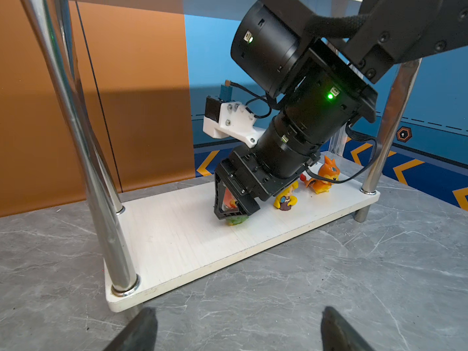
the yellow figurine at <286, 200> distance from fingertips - 30.7 centimetres.
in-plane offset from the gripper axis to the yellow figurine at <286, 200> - Right 8.8 centimetres; down 9.8 centimetres.
